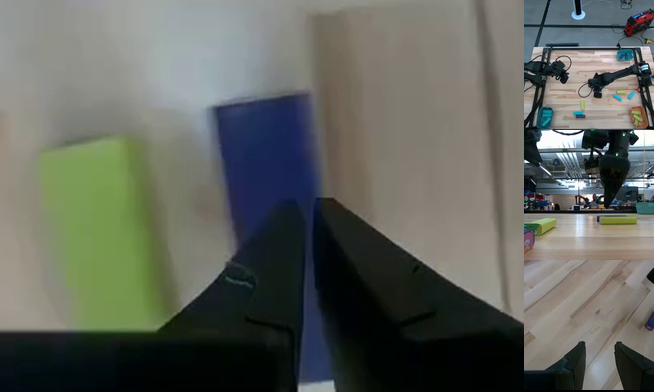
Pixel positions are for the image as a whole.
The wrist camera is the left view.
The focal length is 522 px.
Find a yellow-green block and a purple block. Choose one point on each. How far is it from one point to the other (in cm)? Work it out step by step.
Yellow-green block: pixel (99, 228), depth ~ 13.4 cm
Purple block: pixel (269, 148), depth ~ 13.9 cm
Offset across the image ~ 4.8 cm
Depth offset = 13.9 - 13.4 = 0.5 cm
Total distance = sqrt(offset across the image**2 + depth offset**2) = sqrt(4.8**2 + 0.5**2) = 4.8 cm
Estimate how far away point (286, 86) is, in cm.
14.1
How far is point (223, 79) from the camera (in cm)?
14.2
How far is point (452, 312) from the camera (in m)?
0.062
